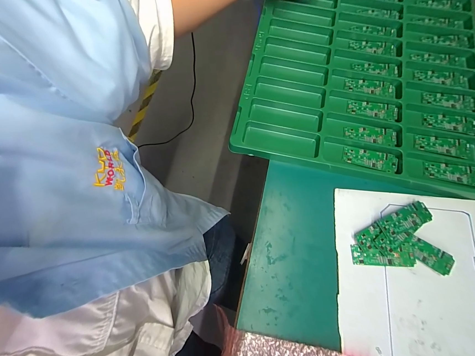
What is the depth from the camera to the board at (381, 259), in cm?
27.9
